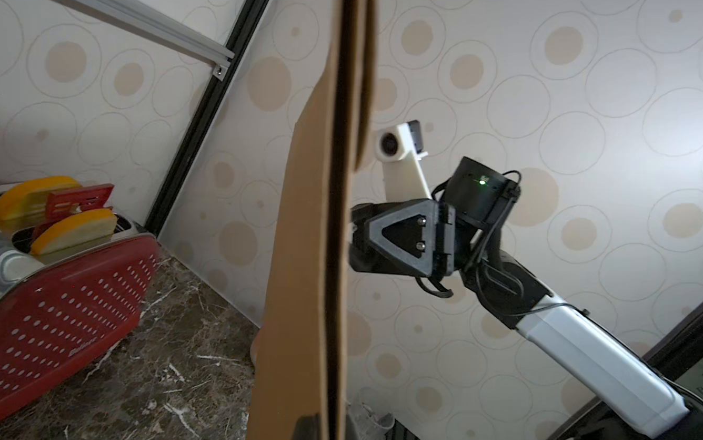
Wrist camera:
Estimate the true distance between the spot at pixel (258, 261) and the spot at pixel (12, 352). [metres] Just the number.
0.522
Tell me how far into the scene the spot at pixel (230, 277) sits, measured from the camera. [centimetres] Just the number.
86.0
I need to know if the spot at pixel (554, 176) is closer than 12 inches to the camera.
No.
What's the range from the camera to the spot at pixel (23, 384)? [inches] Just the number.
14.7
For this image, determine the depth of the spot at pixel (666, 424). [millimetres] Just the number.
398
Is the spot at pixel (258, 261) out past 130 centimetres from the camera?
No.
